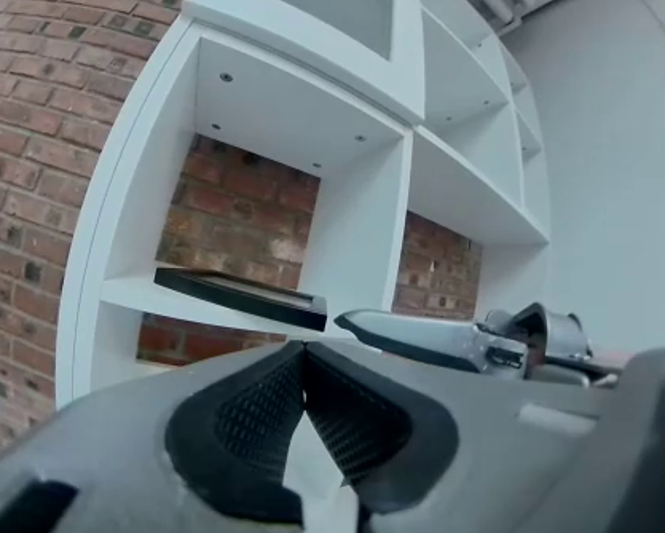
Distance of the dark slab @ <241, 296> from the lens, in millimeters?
175 millimeters
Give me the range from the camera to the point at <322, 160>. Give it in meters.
0.373 meters
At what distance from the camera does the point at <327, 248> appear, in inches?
15.0 inches
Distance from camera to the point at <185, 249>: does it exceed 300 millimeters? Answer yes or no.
Yes
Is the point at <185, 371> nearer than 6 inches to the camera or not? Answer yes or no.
Yes
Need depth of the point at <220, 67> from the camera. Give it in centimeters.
17.9 centimeters
